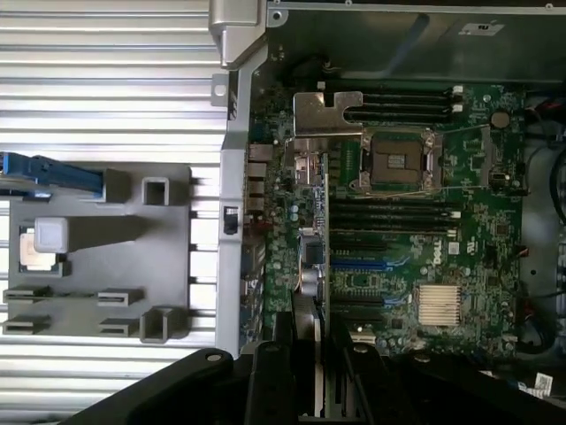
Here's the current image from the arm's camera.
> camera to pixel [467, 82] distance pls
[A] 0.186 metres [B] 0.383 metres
[B]
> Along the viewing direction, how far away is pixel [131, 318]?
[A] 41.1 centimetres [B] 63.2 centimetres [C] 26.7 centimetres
[A]
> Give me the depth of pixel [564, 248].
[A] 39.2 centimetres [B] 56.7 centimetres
[A]
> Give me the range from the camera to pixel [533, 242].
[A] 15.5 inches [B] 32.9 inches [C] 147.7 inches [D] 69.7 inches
[A]
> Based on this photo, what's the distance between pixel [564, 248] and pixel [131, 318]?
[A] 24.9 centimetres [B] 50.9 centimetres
[B]
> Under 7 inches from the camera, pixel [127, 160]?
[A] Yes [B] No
[B]
